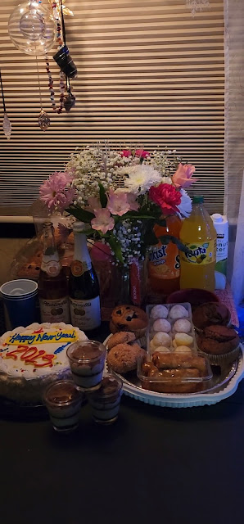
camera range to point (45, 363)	1.51 m
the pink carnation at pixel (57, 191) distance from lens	1.65 m
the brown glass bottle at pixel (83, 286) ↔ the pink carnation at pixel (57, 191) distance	0.22 m
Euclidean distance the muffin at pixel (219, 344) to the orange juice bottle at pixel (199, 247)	0.31 m
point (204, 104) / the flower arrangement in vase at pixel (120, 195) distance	0.52 m
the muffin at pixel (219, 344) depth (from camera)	1.56 m
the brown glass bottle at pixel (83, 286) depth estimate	1.68 m
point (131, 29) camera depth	1.88 m
